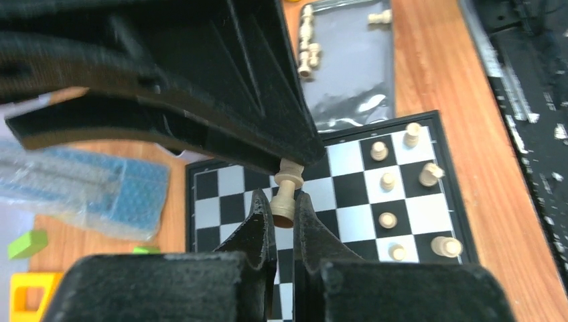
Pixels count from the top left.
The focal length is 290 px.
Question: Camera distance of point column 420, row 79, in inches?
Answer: approximately 13.3 inches

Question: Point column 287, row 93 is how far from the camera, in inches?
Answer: approximately 5.1 inches

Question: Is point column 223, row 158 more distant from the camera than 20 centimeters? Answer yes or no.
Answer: no

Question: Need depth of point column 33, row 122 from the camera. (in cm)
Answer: approximately 11.0 centimeters

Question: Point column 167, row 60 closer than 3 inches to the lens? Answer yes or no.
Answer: no

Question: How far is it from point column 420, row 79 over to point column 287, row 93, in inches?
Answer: approximately 10.6 inches

